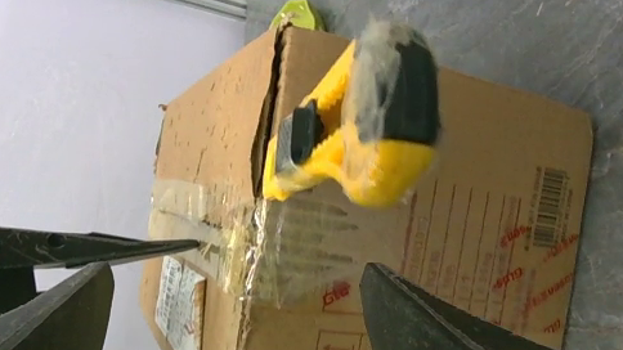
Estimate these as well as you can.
If your gaze crosses the photo side to side and lands on the yellow utility knife located at (364, 130) later than the white label located at (178, 312), which edge is it heading toward, left or right?
(a) left (b) right
(b) right
With x increasing toward the image's left edge, which of the yellow utility knife located at (364, 130) or the white label located at (178, 312) has the larger x?
(a) the yellow utility knife (b) the white label
(b) the white label
If this image were a map with north pointing down, which of the white label located at (178, 312) or the yellow utility knife located at (364, 130) would lie further north?
(a) the yellow utility knife (b) the white label
(b) the white label
